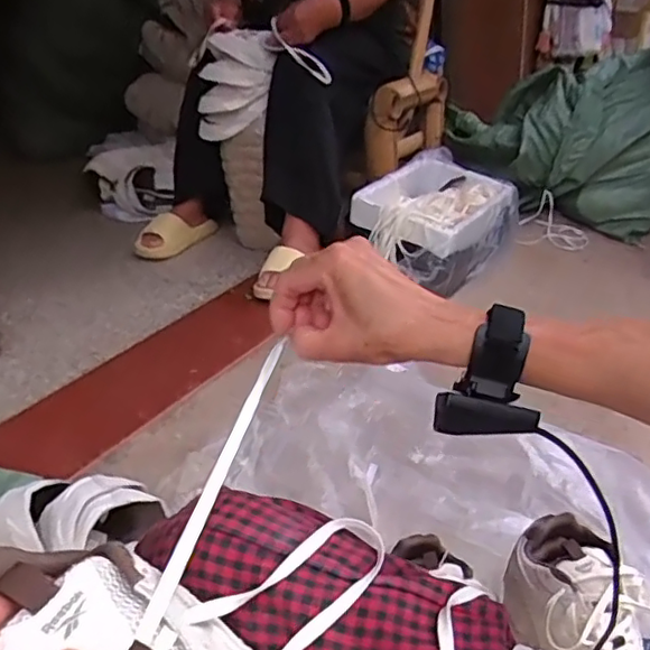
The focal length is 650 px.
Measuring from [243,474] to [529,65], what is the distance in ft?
4.95

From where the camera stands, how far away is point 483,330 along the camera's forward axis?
16.32 inches

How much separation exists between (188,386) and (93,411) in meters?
0.15

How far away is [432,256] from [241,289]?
40.5cm

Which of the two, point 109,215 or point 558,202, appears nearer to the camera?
point 558,202

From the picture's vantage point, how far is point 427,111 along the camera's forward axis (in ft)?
5.72

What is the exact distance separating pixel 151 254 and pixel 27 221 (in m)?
0.49

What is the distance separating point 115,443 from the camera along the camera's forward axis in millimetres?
1038

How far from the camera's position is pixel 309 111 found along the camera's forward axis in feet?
4.72

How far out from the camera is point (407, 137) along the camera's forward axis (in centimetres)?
168.1

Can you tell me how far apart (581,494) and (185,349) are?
0.74 meters

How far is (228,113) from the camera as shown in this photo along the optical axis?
141.6cm

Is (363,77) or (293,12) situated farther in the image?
(363,77)

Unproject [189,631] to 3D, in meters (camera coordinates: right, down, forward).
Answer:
(-0.065, 0.148, 0.309)

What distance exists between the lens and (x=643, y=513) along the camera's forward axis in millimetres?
818

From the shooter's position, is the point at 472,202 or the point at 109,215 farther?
the point at 109,215

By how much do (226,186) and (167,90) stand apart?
786mm

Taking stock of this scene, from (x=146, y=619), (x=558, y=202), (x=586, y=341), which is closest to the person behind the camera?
(x=146, y=619)

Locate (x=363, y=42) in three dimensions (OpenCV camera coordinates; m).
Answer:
(0.090, -0.601, 1.462)

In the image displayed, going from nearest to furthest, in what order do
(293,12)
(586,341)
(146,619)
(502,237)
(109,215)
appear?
1. (146,619)
2. (586,341)
3. (293,12)
4. (502,237)
5. (109,215)

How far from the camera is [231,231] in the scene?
165.3cm

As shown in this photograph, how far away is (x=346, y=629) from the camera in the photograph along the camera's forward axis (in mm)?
338

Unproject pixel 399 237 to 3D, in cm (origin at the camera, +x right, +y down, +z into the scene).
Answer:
(15.5, -17.6, 133.6)
